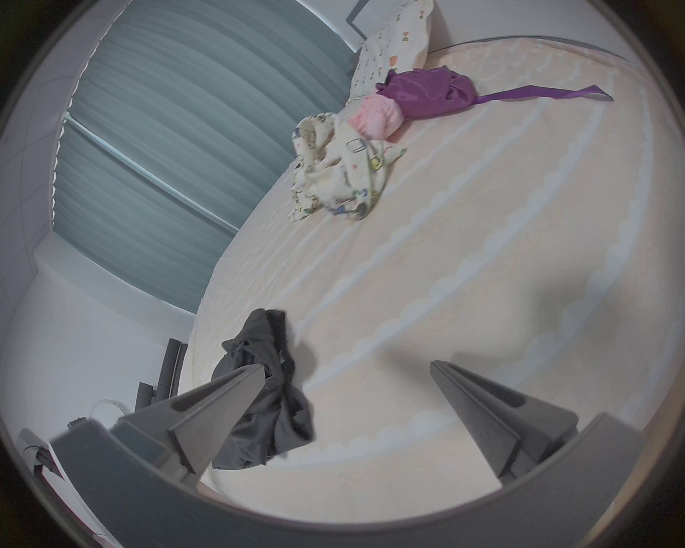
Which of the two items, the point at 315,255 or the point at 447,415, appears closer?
the point at 447,415

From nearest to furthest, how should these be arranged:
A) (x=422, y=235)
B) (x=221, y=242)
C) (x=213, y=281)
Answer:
(x=422, y=235), (x=213, y=281), (x=221, y=242)

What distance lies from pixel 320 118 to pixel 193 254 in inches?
81.37

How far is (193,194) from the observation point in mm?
1264

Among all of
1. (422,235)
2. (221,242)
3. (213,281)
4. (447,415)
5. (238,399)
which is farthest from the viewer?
(221,242)

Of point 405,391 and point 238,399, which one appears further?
point 405,391

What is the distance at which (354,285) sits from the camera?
0.20 m

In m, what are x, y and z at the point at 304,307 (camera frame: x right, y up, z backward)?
(-0.051, -0.045, -0.247)

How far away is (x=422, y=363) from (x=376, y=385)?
0.138ft

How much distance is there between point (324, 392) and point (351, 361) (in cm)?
4.4

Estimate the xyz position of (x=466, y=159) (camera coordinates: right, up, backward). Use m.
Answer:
(0.141, 0.131, -0.165)

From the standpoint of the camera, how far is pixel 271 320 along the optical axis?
257 mm

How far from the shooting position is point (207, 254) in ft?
5.53

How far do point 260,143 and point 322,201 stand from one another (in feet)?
4.69

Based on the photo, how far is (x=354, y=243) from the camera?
0.772 ft

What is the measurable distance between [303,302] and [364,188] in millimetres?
172

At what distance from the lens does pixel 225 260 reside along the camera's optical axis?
109.7cm

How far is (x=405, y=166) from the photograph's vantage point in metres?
0.23

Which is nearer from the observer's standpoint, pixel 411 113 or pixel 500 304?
pixel 500 304

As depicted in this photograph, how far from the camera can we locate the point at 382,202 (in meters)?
0.23

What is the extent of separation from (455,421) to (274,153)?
170.0 cm

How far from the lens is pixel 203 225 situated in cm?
147.8

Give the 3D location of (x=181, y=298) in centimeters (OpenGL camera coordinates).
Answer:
(-210.2, -31.2, -193.4)
